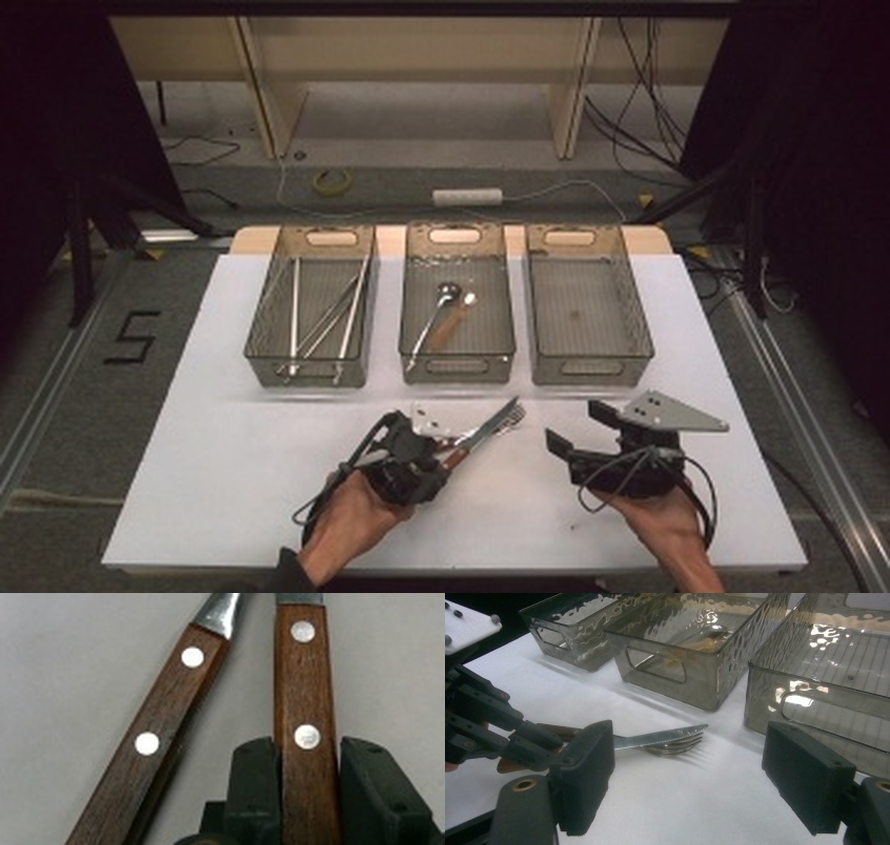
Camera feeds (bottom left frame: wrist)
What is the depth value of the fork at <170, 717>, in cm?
About 10.5 cm
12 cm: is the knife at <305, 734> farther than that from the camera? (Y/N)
N
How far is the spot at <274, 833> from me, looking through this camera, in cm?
About 6.9 cm
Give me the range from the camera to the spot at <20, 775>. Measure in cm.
About 12.9 cm
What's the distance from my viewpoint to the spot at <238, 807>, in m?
About 0.073 m
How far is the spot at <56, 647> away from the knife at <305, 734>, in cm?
About 8.5 cm
